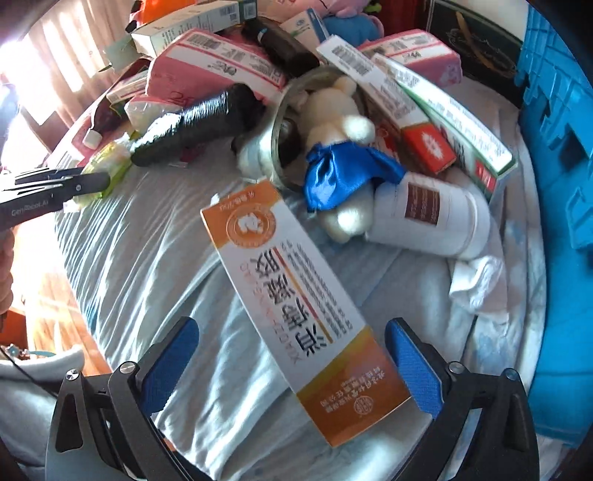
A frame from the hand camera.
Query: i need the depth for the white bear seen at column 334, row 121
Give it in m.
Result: Roughly 0.137 metres from the viewpoint.
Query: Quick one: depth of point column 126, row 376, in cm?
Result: I'd estimate 5.5 centimetres.
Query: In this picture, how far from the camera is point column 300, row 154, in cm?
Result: Roughly 16.3 centimetres from the viewpoint.
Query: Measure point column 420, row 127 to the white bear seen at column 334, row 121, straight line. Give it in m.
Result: Straight line: 0.070 metres.
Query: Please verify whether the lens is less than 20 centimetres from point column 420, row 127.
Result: yes
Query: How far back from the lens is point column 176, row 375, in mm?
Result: I'd estimate 78 millimetres.
